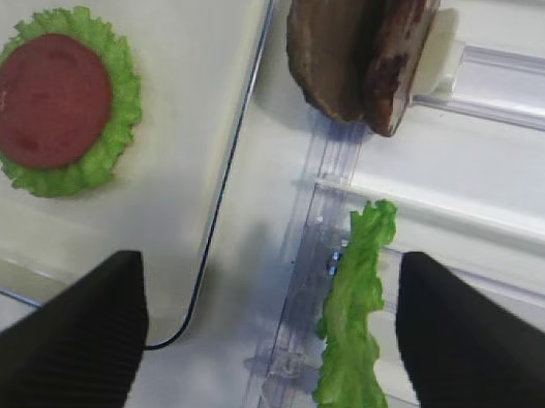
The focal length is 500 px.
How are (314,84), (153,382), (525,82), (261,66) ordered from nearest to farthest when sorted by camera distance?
(314,84) → (525,82) → (261,66) → (153,382)

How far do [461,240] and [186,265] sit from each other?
0.161 meters

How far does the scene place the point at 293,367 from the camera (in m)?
0.301

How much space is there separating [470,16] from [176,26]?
0.173 m

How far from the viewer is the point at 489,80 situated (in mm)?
267

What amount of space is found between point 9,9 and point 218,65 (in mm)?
159

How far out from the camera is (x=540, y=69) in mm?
260

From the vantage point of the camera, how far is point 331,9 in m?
0.206

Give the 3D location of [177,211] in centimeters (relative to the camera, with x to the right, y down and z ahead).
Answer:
(-5.9, 0.4, 31.6)

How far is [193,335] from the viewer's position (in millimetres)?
318

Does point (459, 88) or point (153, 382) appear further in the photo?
point (153, 382)

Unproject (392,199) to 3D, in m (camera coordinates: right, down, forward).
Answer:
(0.067, -0.002, 0.283)

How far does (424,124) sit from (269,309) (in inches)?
5.49

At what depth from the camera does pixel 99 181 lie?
302 mm

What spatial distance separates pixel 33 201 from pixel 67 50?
107 mm

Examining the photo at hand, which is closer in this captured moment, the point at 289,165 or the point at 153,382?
the point at 289,165

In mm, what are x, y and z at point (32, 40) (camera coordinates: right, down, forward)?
(-146, -100, 306)

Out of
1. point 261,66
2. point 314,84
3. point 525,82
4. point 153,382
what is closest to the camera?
point 314,84

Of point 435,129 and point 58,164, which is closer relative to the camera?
point 435,129

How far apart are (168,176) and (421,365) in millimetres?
236

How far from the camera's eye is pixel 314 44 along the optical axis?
203mm

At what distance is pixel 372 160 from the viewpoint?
28.5 centimetres

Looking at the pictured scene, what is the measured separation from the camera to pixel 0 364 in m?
0.072
